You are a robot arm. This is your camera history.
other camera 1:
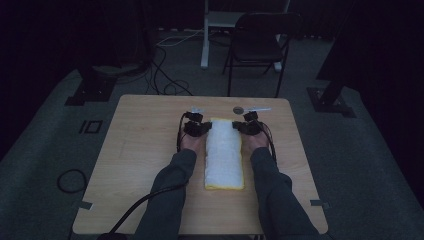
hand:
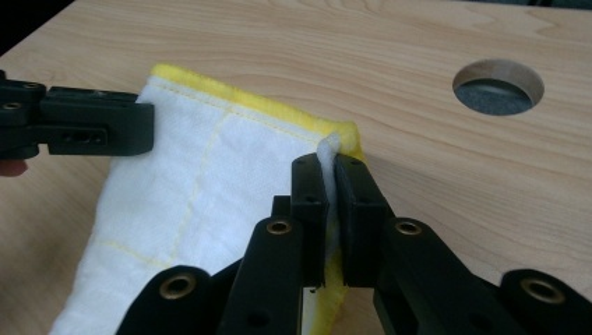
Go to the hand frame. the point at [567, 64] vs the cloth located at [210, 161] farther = The point at [567, 64].
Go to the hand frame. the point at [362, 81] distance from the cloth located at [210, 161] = 145 mm.
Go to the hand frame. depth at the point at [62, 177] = 244 mm.
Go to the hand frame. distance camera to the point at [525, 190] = 154 mm.
